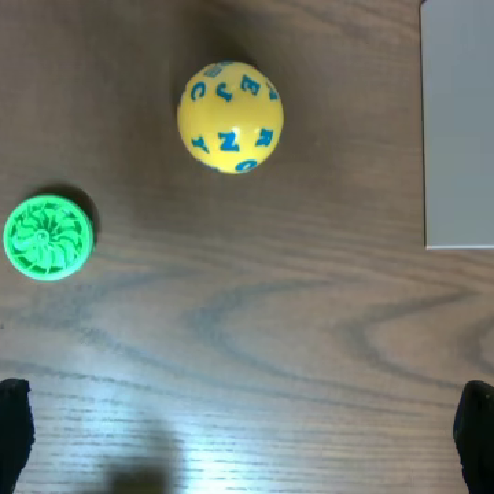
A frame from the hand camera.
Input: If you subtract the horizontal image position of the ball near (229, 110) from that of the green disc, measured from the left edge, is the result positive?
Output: no
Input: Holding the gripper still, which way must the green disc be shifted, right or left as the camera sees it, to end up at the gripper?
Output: right
